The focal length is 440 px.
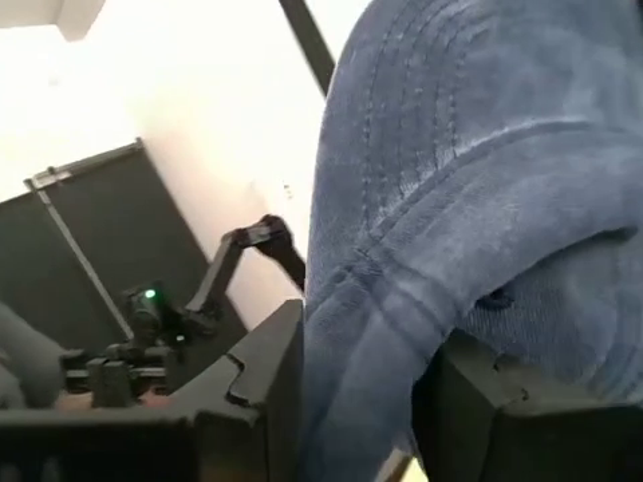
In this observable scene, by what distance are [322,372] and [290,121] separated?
2.256 meters

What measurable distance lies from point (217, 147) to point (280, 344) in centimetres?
242.4

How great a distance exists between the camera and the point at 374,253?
86mm

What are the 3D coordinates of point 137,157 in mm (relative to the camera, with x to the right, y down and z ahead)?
(-896, -407, 2081)

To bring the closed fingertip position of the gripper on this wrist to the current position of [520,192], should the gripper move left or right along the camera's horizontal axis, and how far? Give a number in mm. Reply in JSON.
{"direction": "right", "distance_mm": 30}

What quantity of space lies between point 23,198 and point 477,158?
2.013 m

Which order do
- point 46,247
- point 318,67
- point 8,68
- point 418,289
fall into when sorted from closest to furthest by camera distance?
point 418,289, point 318,67, point 46,247, point 8,68

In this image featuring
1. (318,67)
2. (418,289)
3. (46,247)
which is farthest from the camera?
(46,247)

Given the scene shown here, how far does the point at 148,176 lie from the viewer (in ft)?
6.836

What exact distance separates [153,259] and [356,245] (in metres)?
1.999

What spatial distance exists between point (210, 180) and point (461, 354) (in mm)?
2492

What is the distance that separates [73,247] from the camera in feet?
5.695

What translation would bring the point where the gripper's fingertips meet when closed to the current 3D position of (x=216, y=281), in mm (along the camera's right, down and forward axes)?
(-191, 52, 643)

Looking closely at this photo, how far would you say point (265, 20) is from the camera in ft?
6.769

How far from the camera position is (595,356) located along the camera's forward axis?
0.301ft

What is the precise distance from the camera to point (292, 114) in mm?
2224

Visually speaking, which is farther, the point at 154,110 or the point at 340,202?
the point at 154,110

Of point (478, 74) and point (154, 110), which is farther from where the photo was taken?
point (154, 110)

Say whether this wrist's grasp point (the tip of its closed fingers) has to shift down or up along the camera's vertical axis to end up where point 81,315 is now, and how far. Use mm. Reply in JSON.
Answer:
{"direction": "down", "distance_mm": 272}

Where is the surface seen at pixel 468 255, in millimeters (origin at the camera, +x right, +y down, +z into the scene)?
(27, 3, 79)

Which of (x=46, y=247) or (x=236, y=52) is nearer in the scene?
(x=46, y=247)

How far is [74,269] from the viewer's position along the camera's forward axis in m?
1.708

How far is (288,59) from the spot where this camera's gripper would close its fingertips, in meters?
2.204

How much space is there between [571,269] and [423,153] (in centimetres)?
3.8

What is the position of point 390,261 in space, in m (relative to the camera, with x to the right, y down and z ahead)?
(0.013, 0.004, 0.084)

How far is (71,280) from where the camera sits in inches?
66.44

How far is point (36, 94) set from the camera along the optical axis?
215.0 centimetres
